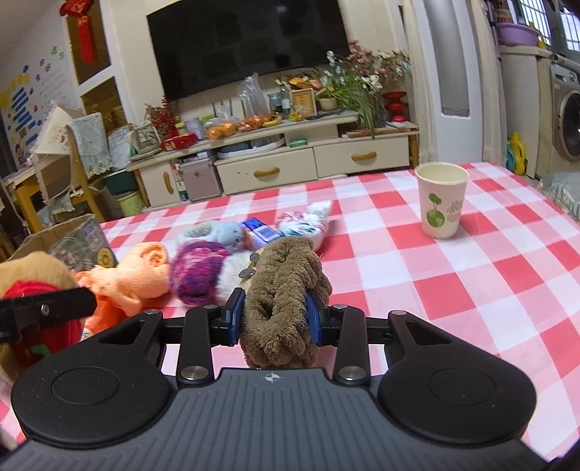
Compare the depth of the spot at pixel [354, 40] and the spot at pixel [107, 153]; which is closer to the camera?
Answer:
the spot at pixel [354, 40]
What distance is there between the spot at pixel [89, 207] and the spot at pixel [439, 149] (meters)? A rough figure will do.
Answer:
2.2 m
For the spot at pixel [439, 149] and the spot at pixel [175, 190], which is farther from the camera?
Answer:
the spot at pixel [175, 190]
